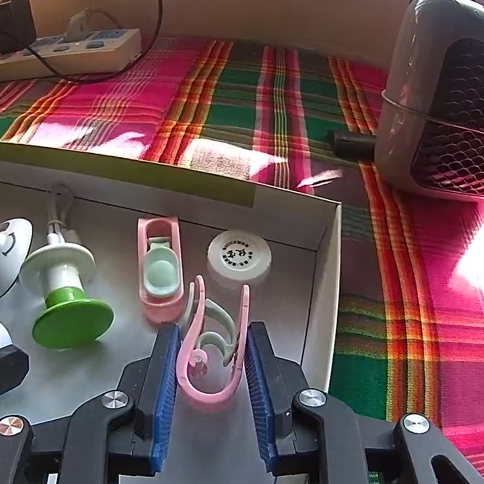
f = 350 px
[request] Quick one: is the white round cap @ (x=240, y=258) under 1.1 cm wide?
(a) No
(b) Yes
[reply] a
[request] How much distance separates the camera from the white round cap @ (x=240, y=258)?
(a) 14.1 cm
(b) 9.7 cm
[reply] a
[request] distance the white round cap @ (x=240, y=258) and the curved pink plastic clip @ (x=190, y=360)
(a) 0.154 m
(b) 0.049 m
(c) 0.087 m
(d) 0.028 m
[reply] b
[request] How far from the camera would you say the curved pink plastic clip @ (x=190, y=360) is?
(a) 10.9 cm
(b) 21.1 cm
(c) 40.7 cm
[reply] a
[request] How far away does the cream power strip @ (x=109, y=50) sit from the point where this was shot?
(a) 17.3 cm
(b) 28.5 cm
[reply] b
